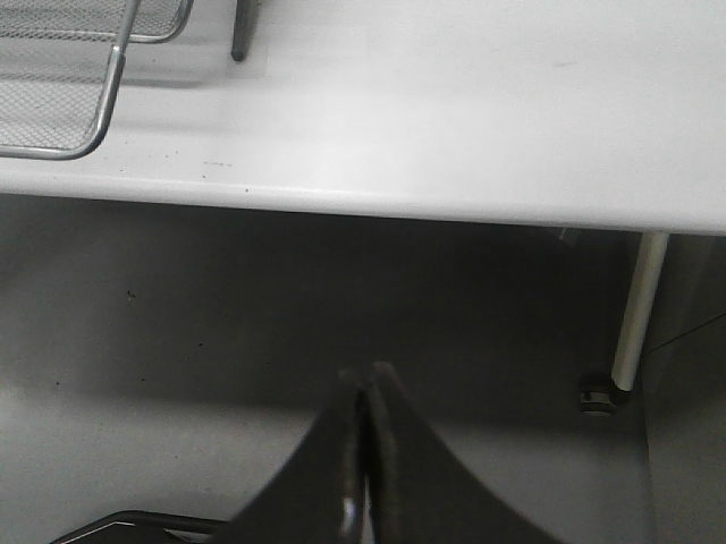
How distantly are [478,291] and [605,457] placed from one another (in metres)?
0.374

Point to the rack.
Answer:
(68, 79)

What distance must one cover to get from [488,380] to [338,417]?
104.0cm

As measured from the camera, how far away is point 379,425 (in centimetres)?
8.7

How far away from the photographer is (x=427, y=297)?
3.737 feet

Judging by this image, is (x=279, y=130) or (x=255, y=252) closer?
(x=279, y=130)

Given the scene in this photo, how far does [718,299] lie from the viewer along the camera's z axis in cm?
68.5

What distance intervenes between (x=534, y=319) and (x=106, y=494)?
0.871m

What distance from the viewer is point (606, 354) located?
3.565ft

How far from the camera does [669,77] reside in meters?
0.414

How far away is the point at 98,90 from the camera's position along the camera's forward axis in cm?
42.1

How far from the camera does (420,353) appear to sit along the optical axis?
3.614ft

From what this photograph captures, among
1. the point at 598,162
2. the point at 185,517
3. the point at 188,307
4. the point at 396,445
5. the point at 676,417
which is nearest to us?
the point at 396,445

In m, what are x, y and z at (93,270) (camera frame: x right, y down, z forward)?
(-0.563, 0.024, 1.192)

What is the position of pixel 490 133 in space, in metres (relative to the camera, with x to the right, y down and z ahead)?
(0.094, -0.090, 0.399)

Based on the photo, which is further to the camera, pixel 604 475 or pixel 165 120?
pixel 604 475

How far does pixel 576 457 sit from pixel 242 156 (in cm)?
89.5

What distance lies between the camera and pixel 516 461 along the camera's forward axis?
1.024m
